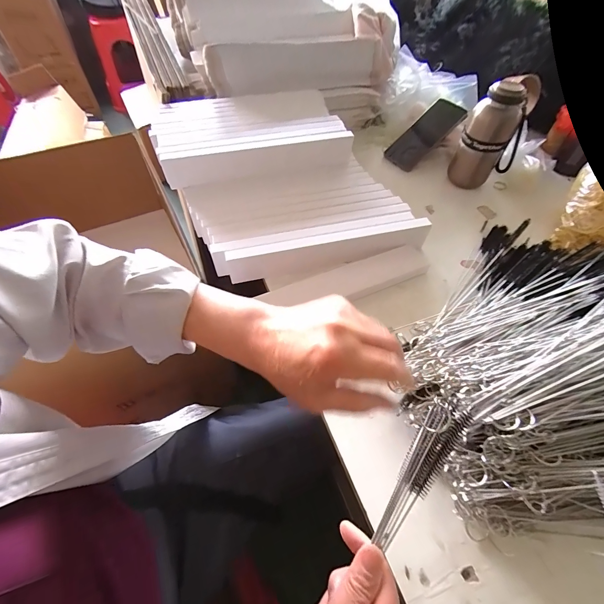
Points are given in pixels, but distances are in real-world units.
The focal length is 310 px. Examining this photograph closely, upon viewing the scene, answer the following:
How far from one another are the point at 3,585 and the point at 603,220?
741 mm

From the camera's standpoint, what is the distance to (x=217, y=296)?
0.291 meters

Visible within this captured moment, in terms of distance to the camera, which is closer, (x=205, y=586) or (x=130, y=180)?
(x=205, y=586)

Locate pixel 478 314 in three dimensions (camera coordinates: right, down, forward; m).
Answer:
(0.224, 0.016, 0.391)

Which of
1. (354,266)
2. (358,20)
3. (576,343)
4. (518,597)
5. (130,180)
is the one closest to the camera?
(518,597)

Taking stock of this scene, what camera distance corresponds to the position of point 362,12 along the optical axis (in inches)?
24.51

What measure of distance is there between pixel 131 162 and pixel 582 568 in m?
1.120

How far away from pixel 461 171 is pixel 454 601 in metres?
0.607

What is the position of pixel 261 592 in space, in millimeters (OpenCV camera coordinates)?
(-71, 514, 546)

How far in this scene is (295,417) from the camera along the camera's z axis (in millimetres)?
501

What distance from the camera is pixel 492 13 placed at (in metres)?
0.672

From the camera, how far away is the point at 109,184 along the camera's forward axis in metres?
0.907

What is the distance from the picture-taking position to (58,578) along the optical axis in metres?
0.203

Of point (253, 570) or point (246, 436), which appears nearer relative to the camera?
point (246, 436)

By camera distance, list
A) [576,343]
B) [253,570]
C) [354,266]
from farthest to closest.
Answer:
[253,570], [354,266], [576,343]

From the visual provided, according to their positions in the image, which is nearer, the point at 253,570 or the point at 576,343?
the point at 576,343

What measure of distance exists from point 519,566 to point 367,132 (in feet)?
2.424

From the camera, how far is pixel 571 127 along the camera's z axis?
1.964 feet

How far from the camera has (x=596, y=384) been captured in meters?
0.288

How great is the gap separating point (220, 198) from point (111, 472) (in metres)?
0.399

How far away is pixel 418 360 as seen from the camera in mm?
356

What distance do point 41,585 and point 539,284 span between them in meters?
0.547

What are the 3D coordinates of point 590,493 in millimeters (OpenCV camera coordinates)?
(250, 166, 267)
